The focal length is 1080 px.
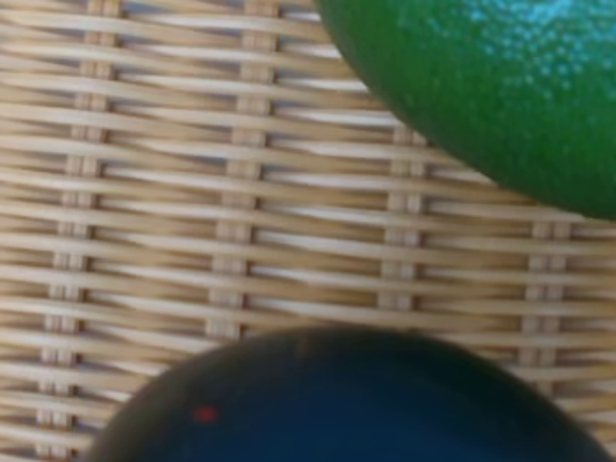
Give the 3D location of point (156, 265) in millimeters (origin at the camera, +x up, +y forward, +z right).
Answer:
(-6, 195, -27)

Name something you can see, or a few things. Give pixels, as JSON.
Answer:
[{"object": "green lime", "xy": [595, 8]}]

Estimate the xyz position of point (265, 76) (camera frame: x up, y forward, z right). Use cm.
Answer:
(2.8, 19.5, -0.8)

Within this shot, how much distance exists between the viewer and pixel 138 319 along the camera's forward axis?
7.66 inches

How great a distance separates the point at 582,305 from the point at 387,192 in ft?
0.134

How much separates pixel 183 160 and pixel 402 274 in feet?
0.146

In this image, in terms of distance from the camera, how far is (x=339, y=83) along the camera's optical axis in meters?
0.195

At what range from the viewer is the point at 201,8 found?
19.4cm

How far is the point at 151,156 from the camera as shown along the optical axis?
194mm

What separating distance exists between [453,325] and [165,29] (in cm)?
7.4

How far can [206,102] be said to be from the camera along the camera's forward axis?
19.5 centimetres

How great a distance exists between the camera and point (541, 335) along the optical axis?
19.6 centimetres

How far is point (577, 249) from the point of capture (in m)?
0.196

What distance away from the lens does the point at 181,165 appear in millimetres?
195
